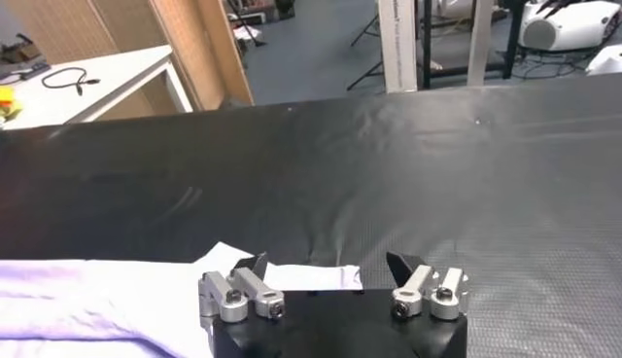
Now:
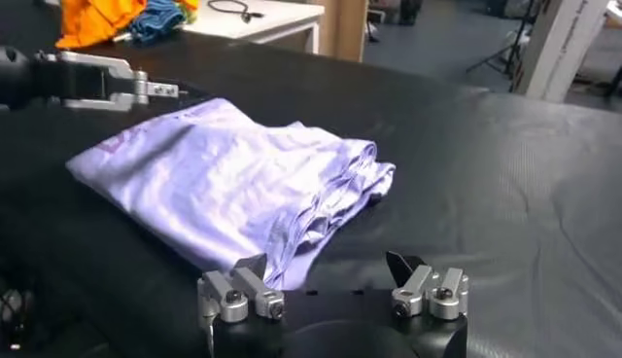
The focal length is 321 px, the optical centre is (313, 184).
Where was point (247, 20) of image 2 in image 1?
[80, 93]
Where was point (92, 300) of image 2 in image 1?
out of view
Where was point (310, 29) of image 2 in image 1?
[164, 72]
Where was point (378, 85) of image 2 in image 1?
[197, 137]
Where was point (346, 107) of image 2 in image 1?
[158, 181]
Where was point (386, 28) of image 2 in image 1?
[269, 27]
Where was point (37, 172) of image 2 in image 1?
out of view
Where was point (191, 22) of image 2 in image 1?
[13, 117]
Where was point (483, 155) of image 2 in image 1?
[283, 194]
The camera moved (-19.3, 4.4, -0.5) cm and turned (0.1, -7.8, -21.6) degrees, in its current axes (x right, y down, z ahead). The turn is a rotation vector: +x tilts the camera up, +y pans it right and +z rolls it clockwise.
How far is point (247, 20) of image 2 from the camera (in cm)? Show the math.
Same point in image 1: (80, 93)
Lens distortion: small
With the camera's turn undone = (80, 93) rotated by (-0.1, 7.8, 21.6) degrees = (185, 35)
Parallax in x = 185 - 247 = -62 px
Pixels from centre = 185 - 313 = -128 px
Depth = (focal length × move right - pixels from centre × move ahead) / parallax = (321 × (-19.3) - (-128) × (-0.5)) / (-62) = (-6195.3 - 64) / (-62) = -6259.3 / (-62) = 101.0 cm
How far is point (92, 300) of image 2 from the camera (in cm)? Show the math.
Same point in image 1: out of view, so can't triangulate
Depth by eye ≈ 23.2 cm
